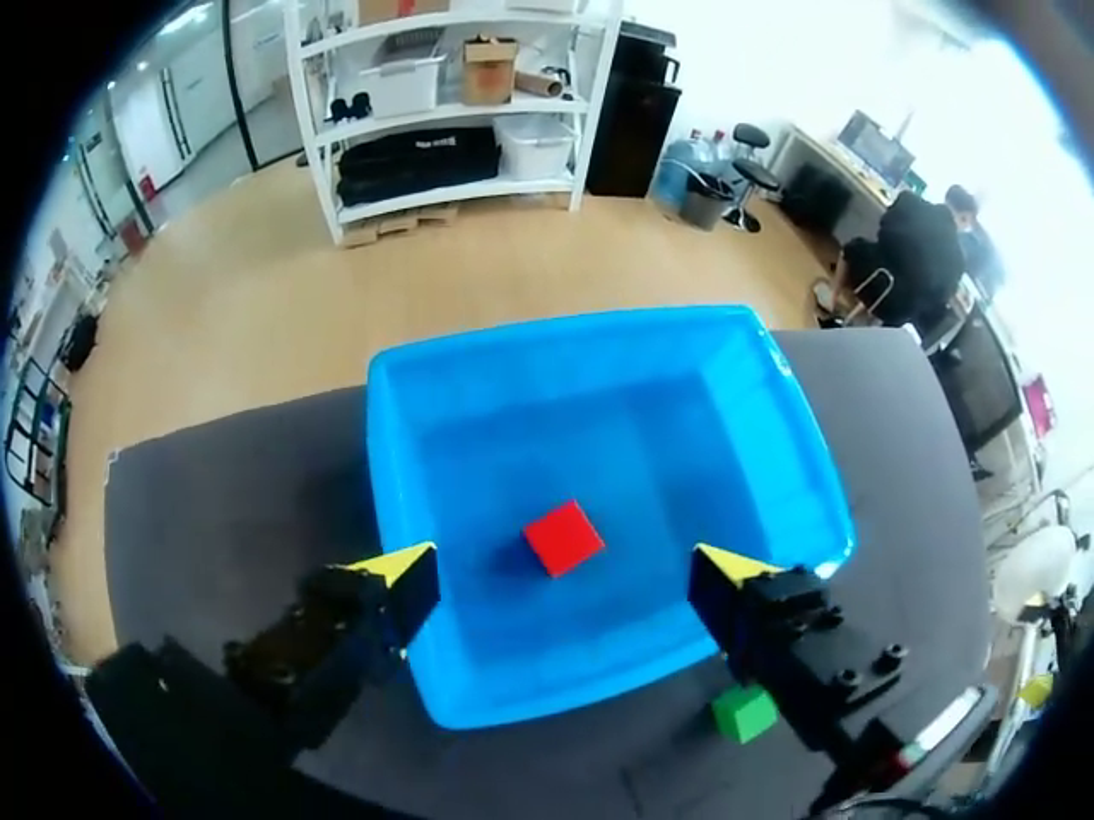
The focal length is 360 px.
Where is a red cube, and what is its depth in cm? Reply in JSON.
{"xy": [564, 538], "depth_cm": 16.7}
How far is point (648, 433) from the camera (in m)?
0.231
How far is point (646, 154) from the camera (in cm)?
138.6
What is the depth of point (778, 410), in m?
0.192
